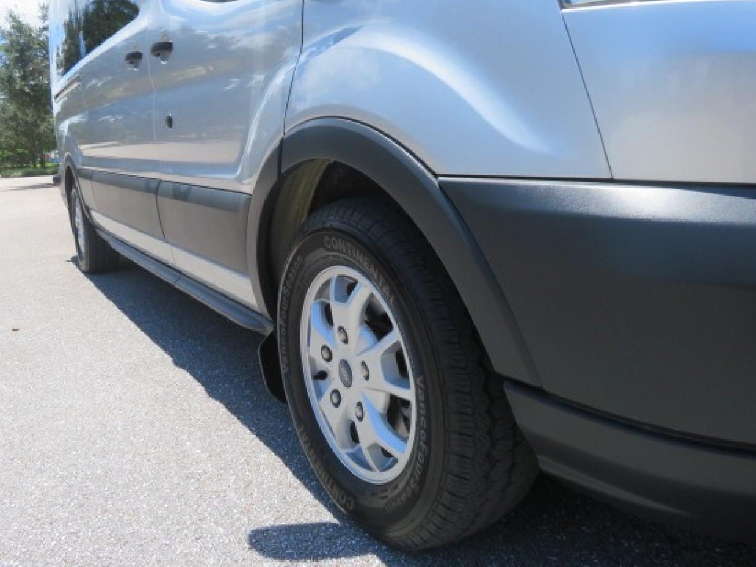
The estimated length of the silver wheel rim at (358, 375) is 0.5 m.
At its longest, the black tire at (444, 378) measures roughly 0.7 m.
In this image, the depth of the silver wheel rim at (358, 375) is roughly 1.8 m.
